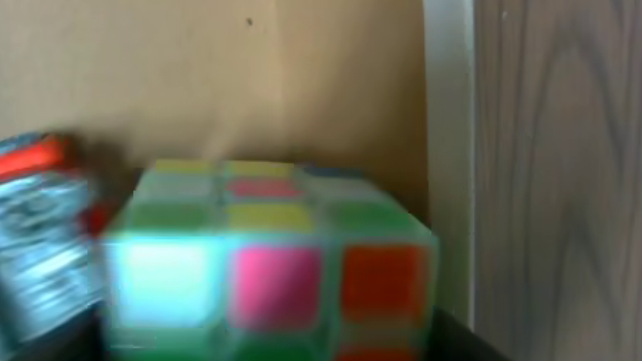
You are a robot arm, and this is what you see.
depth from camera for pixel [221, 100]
roughly 178 millimeters
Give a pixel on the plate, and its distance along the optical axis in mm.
I can't spot any plate.
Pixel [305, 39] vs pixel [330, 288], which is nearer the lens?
pixel [330, 288]
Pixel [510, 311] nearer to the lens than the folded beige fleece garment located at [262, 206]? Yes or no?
I can't find the folded beige fleece garment in this picture.
